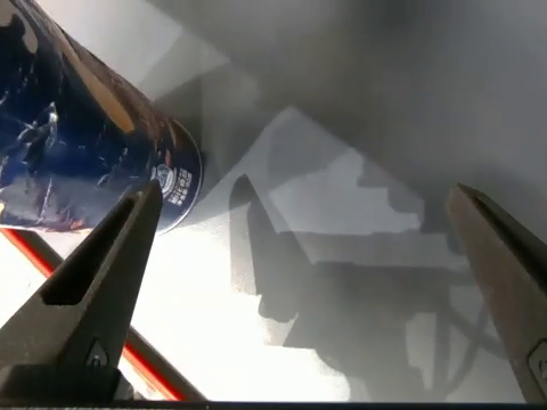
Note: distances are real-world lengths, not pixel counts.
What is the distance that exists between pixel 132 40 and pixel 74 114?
153 millimetres

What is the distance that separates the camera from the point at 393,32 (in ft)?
0.69

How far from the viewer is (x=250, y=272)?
0.20 m

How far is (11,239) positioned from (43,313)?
16.9 centimetres

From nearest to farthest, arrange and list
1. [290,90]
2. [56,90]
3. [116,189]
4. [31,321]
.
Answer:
[31,321] → [56,90] → [116,189] → [290,90]

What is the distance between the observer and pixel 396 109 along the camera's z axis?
203mm

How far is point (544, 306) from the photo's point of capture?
7.6cm

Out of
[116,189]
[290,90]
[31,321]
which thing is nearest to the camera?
[31,321]

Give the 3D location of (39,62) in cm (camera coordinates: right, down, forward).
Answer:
(-5.6, -3.4, 9.0)

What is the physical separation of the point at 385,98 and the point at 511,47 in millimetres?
73

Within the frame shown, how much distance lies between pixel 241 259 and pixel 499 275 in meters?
0.13

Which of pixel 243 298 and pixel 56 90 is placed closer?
pixel 56 90

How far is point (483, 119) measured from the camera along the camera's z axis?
0.640ft

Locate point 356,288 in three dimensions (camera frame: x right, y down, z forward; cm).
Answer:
(4.2, 4.3, 18.7)

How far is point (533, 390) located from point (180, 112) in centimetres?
20.2

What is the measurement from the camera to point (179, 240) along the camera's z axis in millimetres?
206

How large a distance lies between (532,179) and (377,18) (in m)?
0.12

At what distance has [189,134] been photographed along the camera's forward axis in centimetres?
21.0

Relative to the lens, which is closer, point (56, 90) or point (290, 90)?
point (56, 90)

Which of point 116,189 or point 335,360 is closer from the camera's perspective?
point 116,189

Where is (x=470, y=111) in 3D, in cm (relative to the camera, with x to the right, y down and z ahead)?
(10.6, -5.1, 19.7)

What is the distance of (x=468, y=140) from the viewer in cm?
19.5

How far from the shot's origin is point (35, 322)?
0.07m
